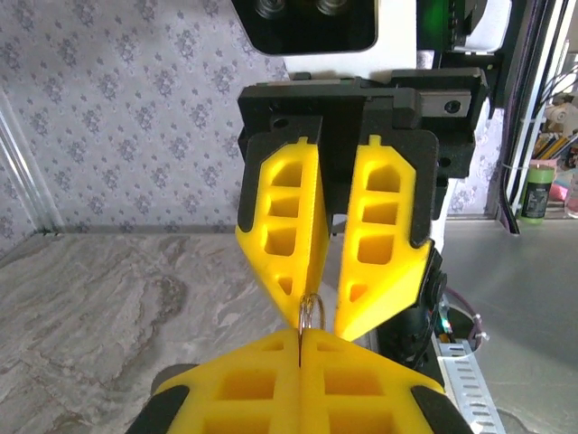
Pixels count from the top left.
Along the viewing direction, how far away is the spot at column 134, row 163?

Its depth is about 76.6 cm.

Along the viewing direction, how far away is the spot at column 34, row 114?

Its depth is about 72.9 cm.

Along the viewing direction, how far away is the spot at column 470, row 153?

Its depth is about 14.1 cm.

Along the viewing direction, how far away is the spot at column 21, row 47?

Its depth is about 66.5 cm.

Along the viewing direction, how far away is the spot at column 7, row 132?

Its depth is about 73.1 cm.

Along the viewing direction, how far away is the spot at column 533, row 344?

Its depth is about 45.6 cm.

